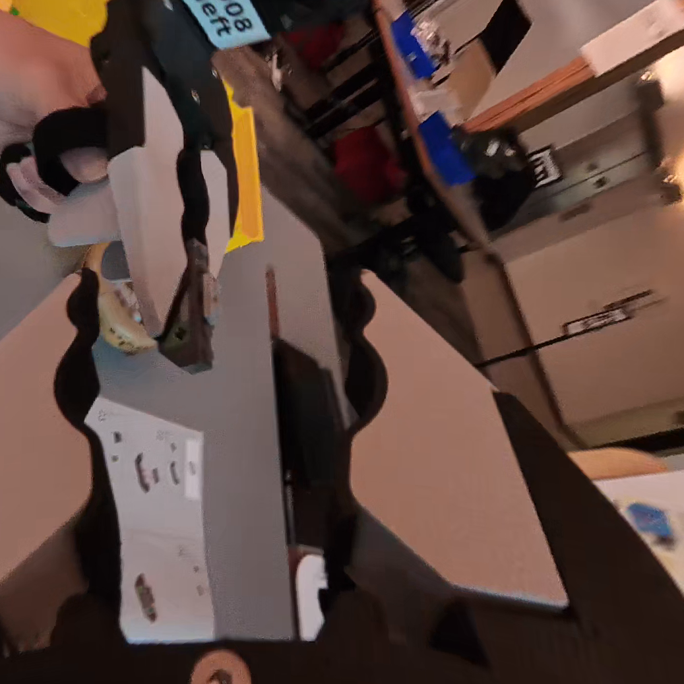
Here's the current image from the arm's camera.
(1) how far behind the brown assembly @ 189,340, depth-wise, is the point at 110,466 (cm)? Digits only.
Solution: 23.3
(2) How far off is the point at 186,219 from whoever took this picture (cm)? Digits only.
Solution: 20.9
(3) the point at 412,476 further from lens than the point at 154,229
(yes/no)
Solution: No
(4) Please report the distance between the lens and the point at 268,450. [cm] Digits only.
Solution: 59.8
